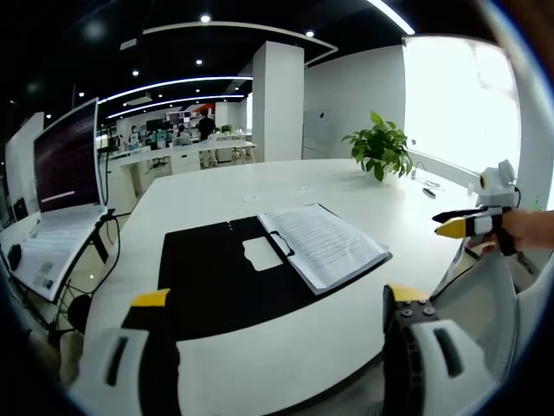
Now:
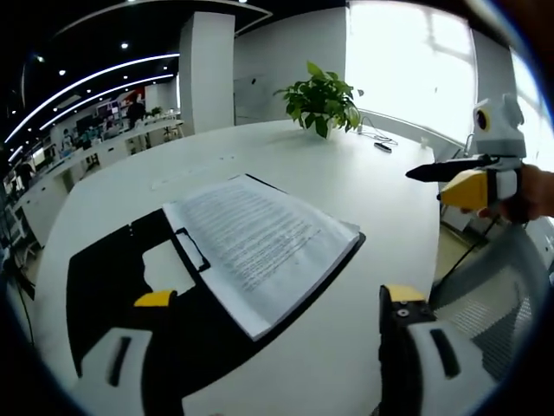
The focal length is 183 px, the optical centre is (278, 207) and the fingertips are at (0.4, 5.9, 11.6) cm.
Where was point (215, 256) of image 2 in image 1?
[299, 248]
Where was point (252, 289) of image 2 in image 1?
[320, 268]
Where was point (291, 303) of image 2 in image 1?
[340, 277]
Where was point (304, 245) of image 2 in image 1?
[352, 251]
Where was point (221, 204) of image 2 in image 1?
[302, 220]
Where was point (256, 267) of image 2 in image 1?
[323, 257]
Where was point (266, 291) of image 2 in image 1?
[328, 270]
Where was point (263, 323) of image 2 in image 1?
[323, 285]
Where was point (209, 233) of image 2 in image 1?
[295, 236]
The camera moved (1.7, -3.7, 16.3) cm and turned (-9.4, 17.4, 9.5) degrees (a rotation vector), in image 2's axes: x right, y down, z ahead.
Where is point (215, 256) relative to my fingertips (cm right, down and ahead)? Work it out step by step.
Same point in image 1: (299, 248)
Lens distortion: small
Without the rotation = (299, 248) rotated by (9.4, -17.4, -9.5) degrees = (247, 218)
Shift in y = 218 - 256 = -38 px
Pixels from centre = 218 - 207 = 11 px
Depth = (focal length * move down - pixels from centre * move ahead) / shift = (183 * (-3.7) - 11 * 16.3) / (-38) = (-677.1 - 179.3) / (-38) = -856.4 / (-38) = 22.5 cm
Right of the camera ~ -8.3 cm
Down from the camera ~ 6.4 cm
From the fingertips = (right, down, depth) - fingertips = (-8.3, 6.4, 22.5) - (0.4, 5.9, 11.6) = (-8.7, 0.5, 10.9) cm
Between the fingers? no
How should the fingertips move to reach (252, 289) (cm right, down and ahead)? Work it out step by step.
Same point in image 1: (320, 268)
Lens distortion: small
Without the rotation = (320, 268) rotated by (9.4, -17.4, -9.5) degrees = (270, 232)
Shift in y = 232 - 289 = -57 px
Pixels from centre = 232 - 207 = 25 px
Depth = (focal length * move down - pixels from centre * move ahead) / shift = (183 * (-3.7) - 25 * 16.3) / (-57) = (-677.1 - 407.5) / (-57) = -1084.6 / (-57) = 19.0 cm
Right of the camera ~ -3.0 cm
Down from the camera ~ 9.2 cm
From the fingertips = (right, down, depth) - fingertips = (-3.0, 9.2, 19.0) - (0.4, 5.9, 11.6) = (-3.4, 3.3, 7.4) cm
Between the fingers? no
